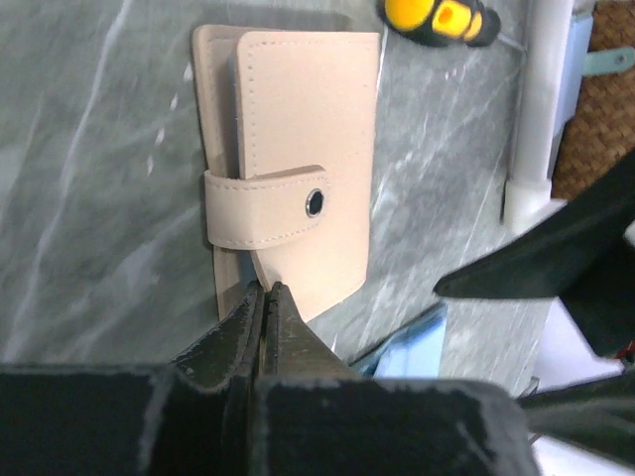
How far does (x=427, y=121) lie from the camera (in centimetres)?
24.4

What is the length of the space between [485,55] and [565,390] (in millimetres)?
213

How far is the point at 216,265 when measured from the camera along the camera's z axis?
0.147 m

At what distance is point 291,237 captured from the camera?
0.460 ft

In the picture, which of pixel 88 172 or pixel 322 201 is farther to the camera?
pixel 322 201

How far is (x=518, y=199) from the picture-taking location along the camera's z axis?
0.368m

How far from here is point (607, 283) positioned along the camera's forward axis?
0.220 m

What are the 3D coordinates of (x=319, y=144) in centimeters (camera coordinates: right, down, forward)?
(0.1, -3.2, 14.5)

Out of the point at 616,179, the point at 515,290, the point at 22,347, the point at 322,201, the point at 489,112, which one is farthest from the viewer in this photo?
the point at 489,112

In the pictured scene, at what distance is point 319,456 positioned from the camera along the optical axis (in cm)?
3.0

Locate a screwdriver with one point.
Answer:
(440, 17)

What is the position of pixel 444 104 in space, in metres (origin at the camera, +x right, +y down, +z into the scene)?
(0.074, -0.078, 0.256)

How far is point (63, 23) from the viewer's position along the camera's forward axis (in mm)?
96

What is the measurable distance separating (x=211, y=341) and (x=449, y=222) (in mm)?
243

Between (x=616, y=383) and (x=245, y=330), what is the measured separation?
144 mm

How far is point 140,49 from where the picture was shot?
0.364 feet

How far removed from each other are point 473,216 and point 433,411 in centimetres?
32.5

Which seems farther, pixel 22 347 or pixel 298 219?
pixel 298 219
